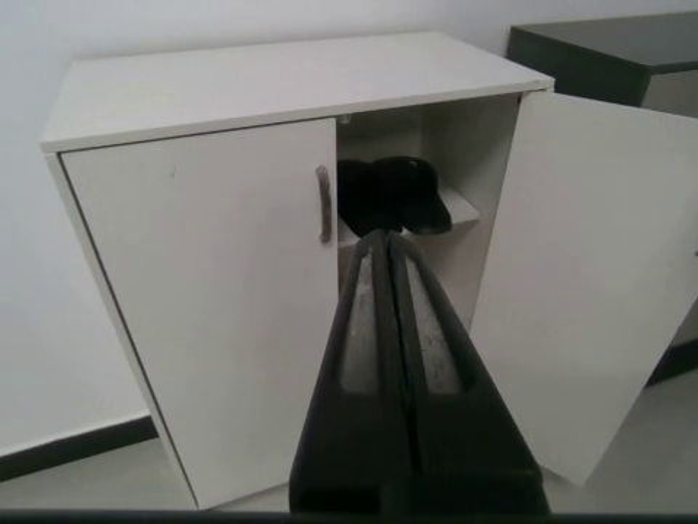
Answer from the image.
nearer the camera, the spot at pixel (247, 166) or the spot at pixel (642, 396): spot at pixel (247, 166)
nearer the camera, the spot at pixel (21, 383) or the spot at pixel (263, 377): spot at pixel (263, 377)
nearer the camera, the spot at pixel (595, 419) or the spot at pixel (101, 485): spot at pixel (595, 419)
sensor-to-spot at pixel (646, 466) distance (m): 1.081
